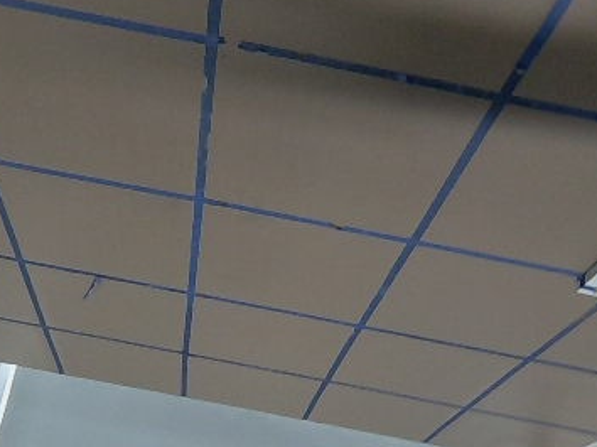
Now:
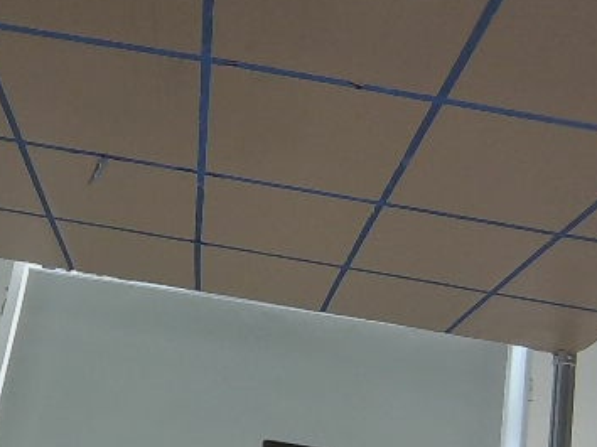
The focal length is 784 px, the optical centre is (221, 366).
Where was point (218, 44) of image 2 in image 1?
[210, 188]
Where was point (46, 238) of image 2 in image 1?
[39, 345]
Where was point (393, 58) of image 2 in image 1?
[370, 206]
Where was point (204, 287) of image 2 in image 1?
[190, 394]
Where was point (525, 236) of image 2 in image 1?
[496, 360]
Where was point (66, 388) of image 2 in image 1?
out of view
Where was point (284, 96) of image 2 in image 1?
[270, 233]
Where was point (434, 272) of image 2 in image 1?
[411, 388]
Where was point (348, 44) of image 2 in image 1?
[329, 193]
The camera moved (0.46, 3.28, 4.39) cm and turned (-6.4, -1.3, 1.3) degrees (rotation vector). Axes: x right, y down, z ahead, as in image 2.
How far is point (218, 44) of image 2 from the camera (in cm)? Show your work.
Same point in image 1: (210, 188)
Lens distortion: small
Corrected for the turn = (210, 188) rotated by (6.4, 1.3, -1.3) degrees = (223, 93)
Disparity in y = 93 - 44 = 49 px
Pixels from centre = 93 - 366 = -273 px
Depth = (focal length * move down - pixels from centre * move ahead) / disparity = (784 * 3.28 - (-273) * 4.39) / 49 = (2571.52 - (-1198.47)) / 49 = 3769.99 / 49 = 76.9 cm
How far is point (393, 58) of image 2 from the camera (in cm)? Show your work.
Same point in image 1: (370, 206)
Lens distortion: small
Corrected for the turn = (370, 206) rotated by (6.4, 1.3, -1.3) degrees = (389, 108)
Disparity in y = 108 - 58 = 50 px
Pixels from centre = 108 - 366 = -258 px
Depth = (focal length * move down - pixels from centre * move ahead) / disparity = (784 * 3.28 - (-258) * 4.39) / 50 = (2571.52 - (-1132.62)) / 50 = 3704.14 / 50 = 74.1 cm
